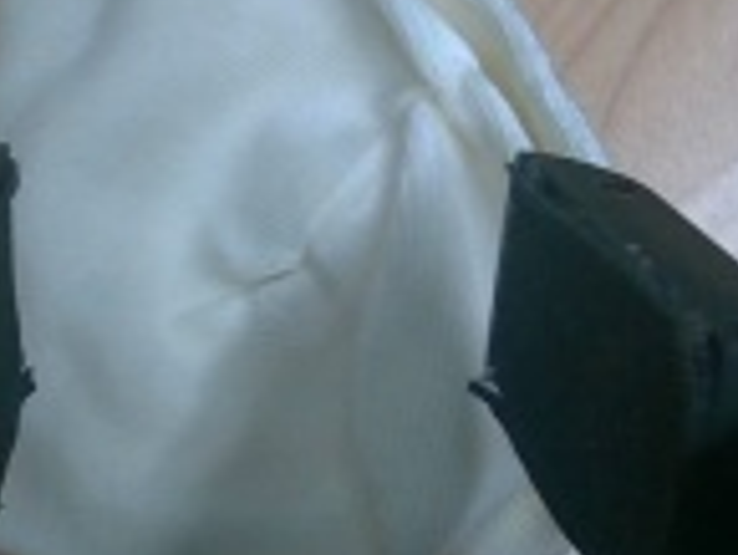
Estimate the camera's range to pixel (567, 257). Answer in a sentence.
From where the picture was taken, pixel (567, 257) is about 9.4 centimetres away.
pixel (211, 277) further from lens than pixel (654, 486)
yes
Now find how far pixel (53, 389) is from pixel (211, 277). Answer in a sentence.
The distance of pixel (211, 277) from pixel (53, 389) is about 2.2 centimetres.
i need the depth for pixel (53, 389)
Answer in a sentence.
The camera sees pixel (53, 389) at a depth of 12.2 centimetres.
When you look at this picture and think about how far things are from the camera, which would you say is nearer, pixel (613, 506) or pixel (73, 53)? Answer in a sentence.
In the comparison between pixel (613, 506) and pixel (73, 53), the closer to the camera is pixel (613, 506).
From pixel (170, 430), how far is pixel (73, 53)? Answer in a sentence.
The direct distance between pixel (170, 430) and pixel (73, 53) works out to 5.1 centimetres.
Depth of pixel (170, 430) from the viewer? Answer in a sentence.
In camera coordinates, pixel (170, 430) has a depth of 12.2 centimetres.
